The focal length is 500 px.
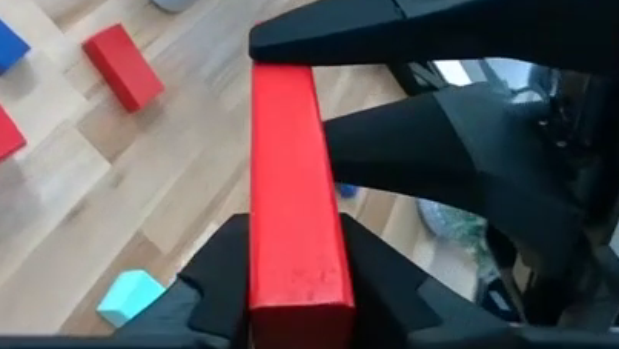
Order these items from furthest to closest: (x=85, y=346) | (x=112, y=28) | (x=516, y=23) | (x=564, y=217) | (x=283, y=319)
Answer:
1. (x=112, y=28)
2. (x=564, y=217)
3. (x=516, y=23)
4. (x=283, y=319)
5. (x=85, y=346)

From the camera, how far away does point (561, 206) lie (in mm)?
149

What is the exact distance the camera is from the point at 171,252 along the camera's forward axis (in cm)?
36.0

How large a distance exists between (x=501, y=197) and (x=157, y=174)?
0.887 ft

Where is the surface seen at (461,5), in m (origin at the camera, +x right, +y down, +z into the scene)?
(0.036, -0.041, 0.125)

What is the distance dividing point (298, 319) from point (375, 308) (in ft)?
0.036

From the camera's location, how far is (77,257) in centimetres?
30.8

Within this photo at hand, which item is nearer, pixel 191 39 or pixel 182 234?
pixel 182 234

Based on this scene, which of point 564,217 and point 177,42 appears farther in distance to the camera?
point 177,42

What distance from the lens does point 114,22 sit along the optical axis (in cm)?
36.4

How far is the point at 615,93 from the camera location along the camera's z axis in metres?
0.139

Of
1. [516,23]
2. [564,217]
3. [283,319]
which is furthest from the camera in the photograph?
[564,217]

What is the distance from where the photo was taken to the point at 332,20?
0.424 ft

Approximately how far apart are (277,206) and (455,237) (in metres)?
0.550

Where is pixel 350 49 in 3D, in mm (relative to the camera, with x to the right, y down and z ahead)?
(10, -32, 130)

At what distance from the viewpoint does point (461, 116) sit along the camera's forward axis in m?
0.166

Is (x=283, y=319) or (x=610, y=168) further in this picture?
(x=610, y=168)

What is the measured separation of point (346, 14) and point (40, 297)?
0.854 feet

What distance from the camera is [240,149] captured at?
432mm

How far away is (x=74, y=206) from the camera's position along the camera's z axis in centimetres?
31.2

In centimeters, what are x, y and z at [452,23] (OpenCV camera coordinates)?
(3.5, -3.8, 12.7)

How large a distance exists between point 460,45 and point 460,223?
47.7 centimetres

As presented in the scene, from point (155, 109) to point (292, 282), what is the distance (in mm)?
329
